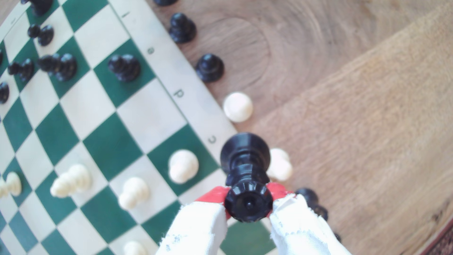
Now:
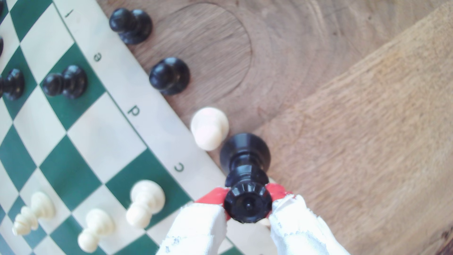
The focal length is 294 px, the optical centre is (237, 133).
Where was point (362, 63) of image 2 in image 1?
[350, 65]
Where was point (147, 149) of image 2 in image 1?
[187, 124]
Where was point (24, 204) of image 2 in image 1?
[58, 177]
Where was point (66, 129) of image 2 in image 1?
[116, 107]
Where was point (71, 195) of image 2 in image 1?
[111, 166]
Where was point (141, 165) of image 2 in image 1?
[181, 137]
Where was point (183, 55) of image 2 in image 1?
[220, 54]
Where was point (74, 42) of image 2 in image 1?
[130, 38]
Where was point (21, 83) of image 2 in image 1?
[73, 67]
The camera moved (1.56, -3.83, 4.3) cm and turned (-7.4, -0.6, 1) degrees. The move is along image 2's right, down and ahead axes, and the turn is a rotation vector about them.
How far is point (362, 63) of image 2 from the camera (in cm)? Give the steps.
Same point in image 1: (350, 65)
Lens distortion: too large to triangulate
Estimated depth ≈ 14.5 cm
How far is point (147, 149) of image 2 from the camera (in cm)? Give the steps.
Same point in image 1: (187, 124)
Lens distortion: too large to triangulate
Estimated depth ≈ 14.5 cm
